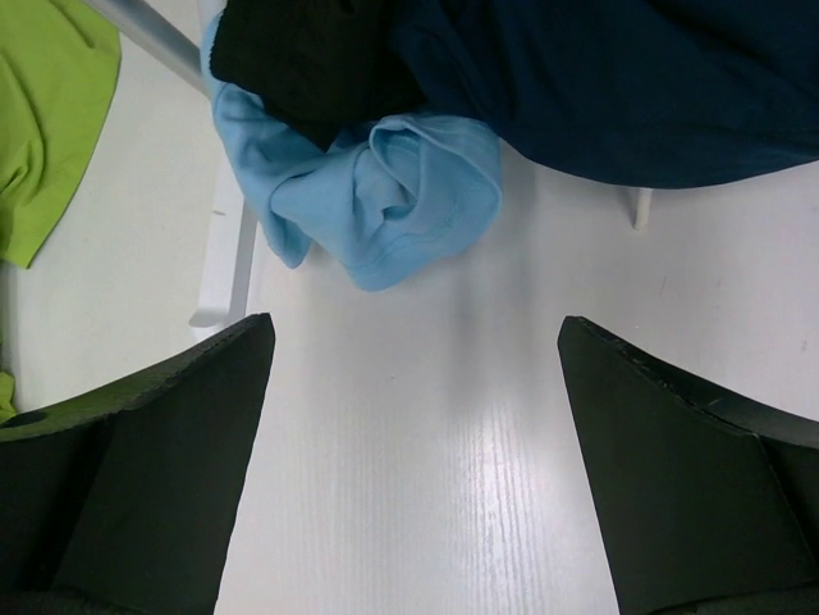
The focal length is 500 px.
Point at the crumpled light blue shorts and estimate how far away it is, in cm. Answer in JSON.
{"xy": [384, 192], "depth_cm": 24.3}
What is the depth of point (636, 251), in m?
0.32
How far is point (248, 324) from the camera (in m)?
0.13
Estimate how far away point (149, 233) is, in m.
0.44
